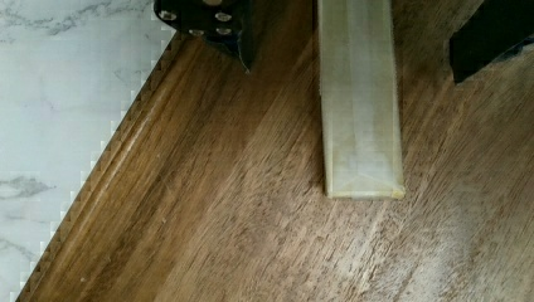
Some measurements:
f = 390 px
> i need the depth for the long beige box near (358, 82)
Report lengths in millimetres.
169mm
